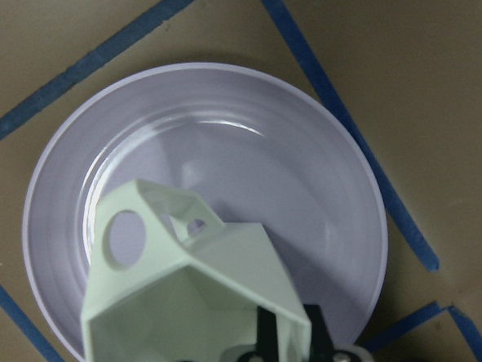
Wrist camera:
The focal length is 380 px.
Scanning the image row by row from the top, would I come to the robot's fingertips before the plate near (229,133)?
no
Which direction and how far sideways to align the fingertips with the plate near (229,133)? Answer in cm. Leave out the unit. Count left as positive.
3.2
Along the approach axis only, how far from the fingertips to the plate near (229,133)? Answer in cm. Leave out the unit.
6.6
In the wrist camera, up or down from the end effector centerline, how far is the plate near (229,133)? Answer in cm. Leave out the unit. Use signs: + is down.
-8.3
